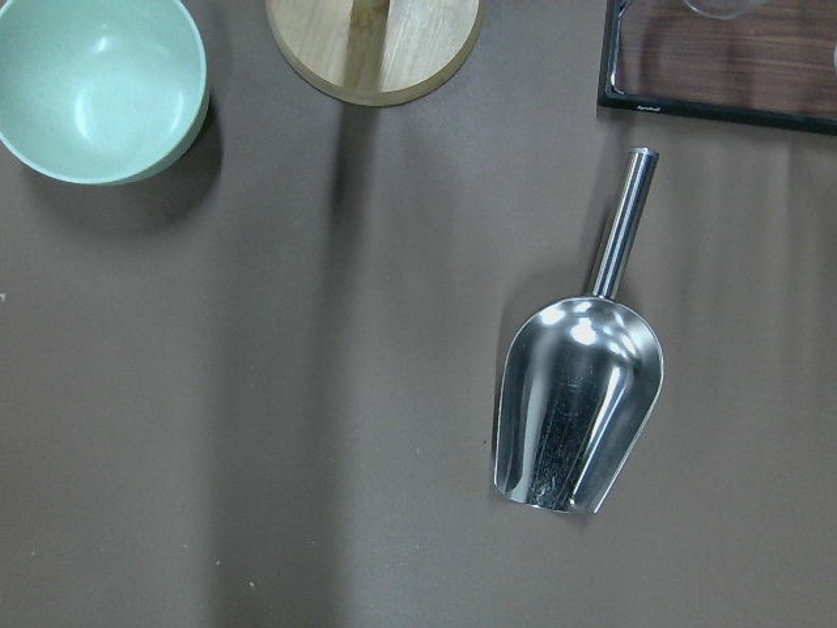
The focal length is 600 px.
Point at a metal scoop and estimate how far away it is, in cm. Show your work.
Pixel: (582, 376)
Endpoints: (547, 307), (662, 364)
Apparent size = sqrt((662 - 547)^2 + (364 - 307)^2) = 128 px
True size ≈ 7.9 cm
Depth = focal length * true size / apparent size = 600 * 7.9 / 128 = 37.0 cm
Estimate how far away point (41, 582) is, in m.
0.40
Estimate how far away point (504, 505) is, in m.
0.41
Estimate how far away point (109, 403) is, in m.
0.41
